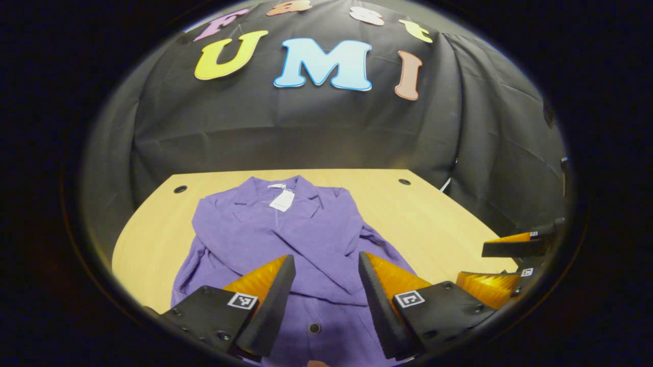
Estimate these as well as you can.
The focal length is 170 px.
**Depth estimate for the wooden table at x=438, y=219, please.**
Roughly 0.416 m.

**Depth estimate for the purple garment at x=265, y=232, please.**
Roughly 0.299 m.

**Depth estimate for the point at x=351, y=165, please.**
Roughly 0.745 m.

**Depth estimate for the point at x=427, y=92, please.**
Roughly 0.586 m.

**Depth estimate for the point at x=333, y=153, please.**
Roughly 0.701 m.

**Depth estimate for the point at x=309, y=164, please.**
Roughly 0.707 m.

